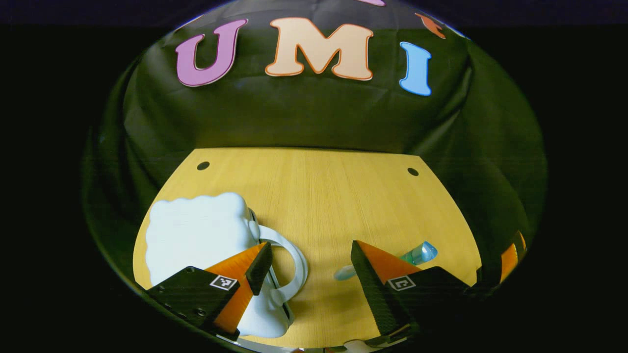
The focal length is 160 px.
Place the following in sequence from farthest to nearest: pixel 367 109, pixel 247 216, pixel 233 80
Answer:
pixel 367 109, pixel 233 80, pixel 247 216

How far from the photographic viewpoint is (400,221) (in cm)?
39.2

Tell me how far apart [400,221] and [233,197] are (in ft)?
1.41

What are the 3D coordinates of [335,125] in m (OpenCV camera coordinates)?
(0.081, -0.227, 0.546)

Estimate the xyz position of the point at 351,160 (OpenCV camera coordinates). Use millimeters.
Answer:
(150, -86, 603)

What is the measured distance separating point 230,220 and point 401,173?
2.010 feet

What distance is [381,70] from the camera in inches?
14.81

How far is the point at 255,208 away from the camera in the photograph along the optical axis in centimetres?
39.2

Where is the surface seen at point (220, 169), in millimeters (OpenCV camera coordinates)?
(-342, -39, 501)

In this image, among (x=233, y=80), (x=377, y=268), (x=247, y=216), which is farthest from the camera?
(x=233, y=80)

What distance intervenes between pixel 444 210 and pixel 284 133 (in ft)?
2.30

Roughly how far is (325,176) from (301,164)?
0.327 ft

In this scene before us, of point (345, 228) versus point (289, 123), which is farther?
point (289, 123)

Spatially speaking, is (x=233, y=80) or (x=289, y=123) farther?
(x=289, y=123)

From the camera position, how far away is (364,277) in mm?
91

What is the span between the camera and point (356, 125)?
547 mm

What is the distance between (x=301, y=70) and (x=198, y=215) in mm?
500

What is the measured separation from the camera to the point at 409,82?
398 mm

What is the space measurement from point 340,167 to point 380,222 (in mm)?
265

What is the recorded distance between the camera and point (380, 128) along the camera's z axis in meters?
0.56

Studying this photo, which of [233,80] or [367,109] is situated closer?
[233,80]

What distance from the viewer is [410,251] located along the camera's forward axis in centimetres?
20.7

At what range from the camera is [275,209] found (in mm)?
397
